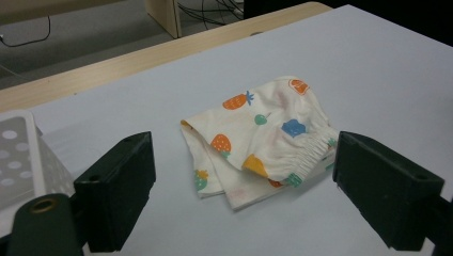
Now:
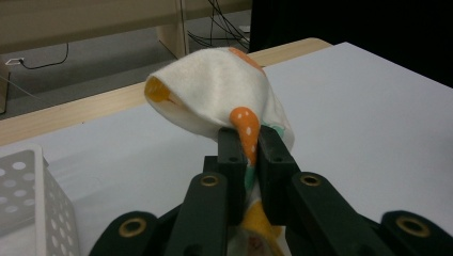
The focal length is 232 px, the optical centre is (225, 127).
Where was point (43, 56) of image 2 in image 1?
[23, 32]
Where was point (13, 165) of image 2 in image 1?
[3, 135]
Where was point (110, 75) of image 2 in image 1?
[98, 51]
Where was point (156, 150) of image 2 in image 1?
[155, 120]
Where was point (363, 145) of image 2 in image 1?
[368, 109]
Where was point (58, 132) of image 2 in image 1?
[49, 105]
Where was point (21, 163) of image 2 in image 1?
[12, 132]
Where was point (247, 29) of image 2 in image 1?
[240, 0]
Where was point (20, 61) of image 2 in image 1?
[0, 38]
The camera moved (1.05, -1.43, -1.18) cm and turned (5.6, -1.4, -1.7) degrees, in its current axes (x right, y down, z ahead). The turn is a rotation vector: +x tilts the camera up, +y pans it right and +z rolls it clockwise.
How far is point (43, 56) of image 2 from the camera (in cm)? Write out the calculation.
In image 1: (23, 32)
Lens distortion: small
Corrected for the turn = (23, 32) rotated by (-5.6, 1.4, 1.7) degrees = (42, 54)
Disparity in y = 54 - 56 = -2 px, too small to triangulate
Depth ≈ 187.0 cm
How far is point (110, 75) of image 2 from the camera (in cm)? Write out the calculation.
In image 1: (98, 51)
Lens distortion: small
Corrected for the turn = (98, 51) rotated by (-5.6, 1.4, 1.7) degrees = (110, 73)
Disparity in y = 73 - 75 = -2 px, too small to triangulate
Depth ≈ 168.7 cm
